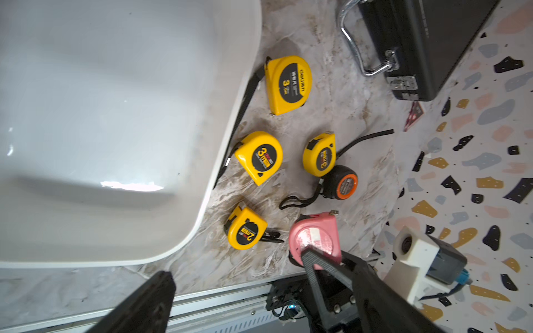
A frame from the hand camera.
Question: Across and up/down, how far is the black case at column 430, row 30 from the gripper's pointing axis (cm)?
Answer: 20.8 centimetres to the right; 13.2 centimetres up

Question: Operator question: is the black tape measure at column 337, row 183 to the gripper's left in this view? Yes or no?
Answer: no

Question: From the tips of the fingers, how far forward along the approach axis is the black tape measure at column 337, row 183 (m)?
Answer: 0.207 metres

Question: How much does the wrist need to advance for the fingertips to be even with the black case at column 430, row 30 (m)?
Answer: 0.221 metres

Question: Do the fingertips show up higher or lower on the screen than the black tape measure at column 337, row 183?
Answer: lower

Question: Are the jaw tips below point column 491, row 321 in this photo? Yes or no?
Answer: no

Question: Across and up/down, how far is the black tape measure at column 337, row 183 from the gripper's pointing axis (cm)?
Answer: 12.3 centimetres to the right; 6.6 centimetres down

